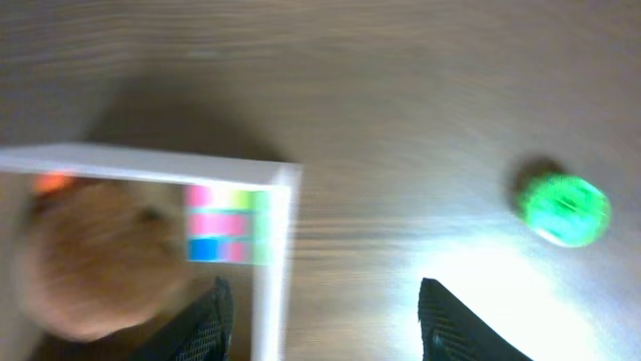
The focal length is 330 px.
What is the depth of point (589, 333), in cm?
29.1
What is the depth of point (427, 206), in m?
0.273
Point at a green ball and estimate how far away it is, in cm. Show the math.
Position in the image: (566, 210)
Opposite edges: (546, 238), (582, 180)
Apparent size = √((582 − 546)² + (238 − 180)²) = 68 px
Physical size ≈ 5.1 cm
Distance from the camera = focal length × physical size ÷ apparent size = 330 × 5.1 ÷ 68 = 24.7 cm
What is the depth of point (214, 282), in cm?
28.8
